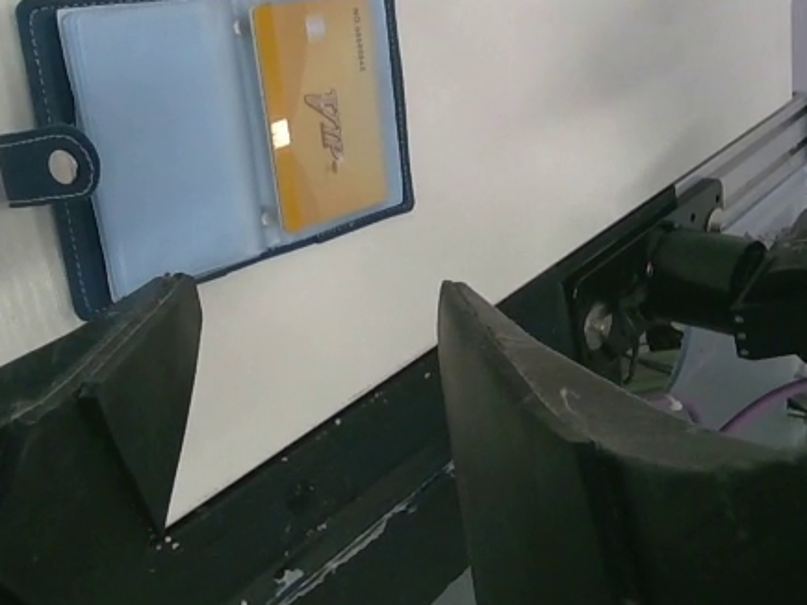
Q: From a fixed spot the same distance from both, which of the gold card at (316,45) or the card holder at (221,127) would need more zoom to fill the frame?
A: The gold card
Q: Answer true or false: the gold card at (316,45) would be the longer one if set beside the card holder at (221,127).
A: False
